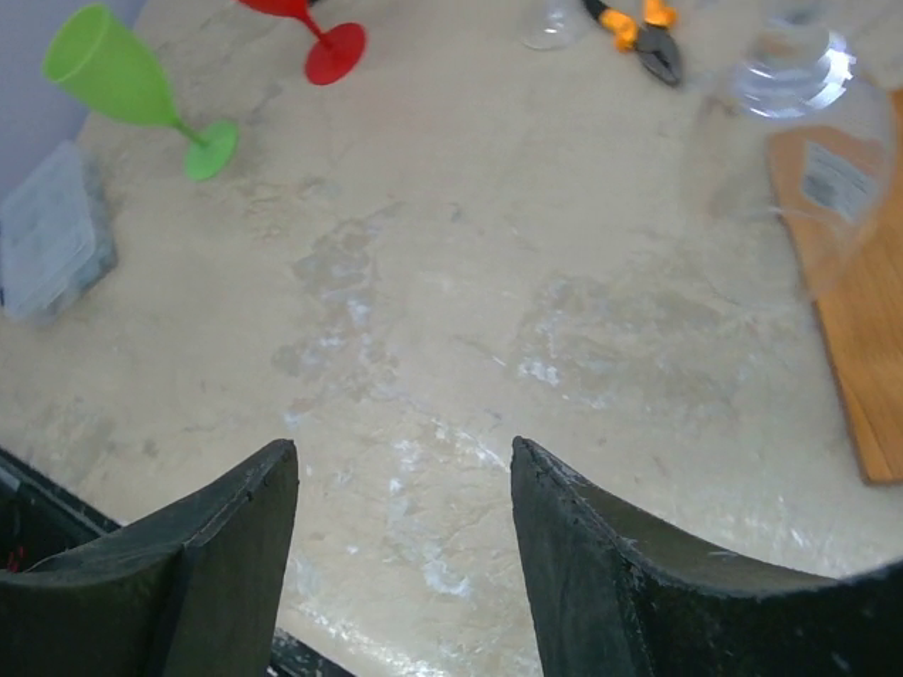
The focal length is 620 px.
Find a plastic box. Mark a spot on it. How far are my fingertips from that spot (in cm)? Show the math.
Where the fingertips would meet: pixel (401, 454), depth ≈ 14.8 cm
Plastic box: pixel (53, 226), depth ≈ 70.3 cm
Forward = object depth - fingertip depth = 70.3 - 14.8 = 55.5 cm
Right of the fingertips ≈ -40.7 cm
Down from the fingertips ≈ -16.2 cm
Distance = √(forward² + right² + down²) = √(55.5² + (-40.7)² + (-16.2)²) = 70.7 cm
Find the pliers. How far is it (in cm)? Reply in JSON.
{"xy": [646, 39], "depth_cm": 43.5}
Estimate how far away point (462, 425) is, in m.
0.421
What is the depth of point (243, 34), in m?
0.716
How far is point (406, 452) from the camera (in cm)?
43.5
